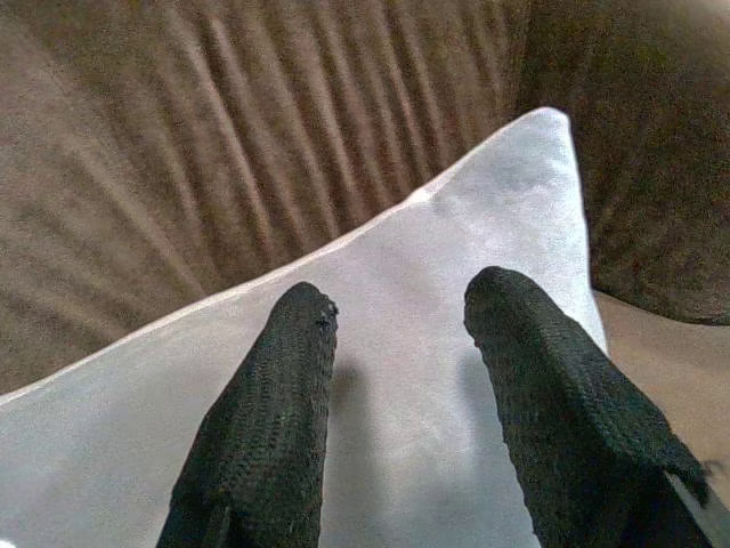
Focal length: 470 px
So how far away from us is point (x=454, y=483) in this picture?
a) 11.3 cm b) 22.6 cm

a

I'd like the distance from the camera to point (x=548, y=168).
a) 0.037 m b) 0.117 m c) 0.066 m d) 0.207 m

d

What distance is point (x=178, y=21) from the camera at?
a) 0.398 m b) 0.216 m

a

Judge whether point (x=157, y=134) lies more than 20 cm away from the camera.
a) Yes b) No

a

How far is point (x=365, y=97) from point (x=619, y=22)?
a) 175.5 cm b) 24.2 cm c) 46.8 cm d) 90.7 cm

b

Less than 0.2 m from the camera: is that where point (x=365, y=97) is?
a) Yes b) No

b

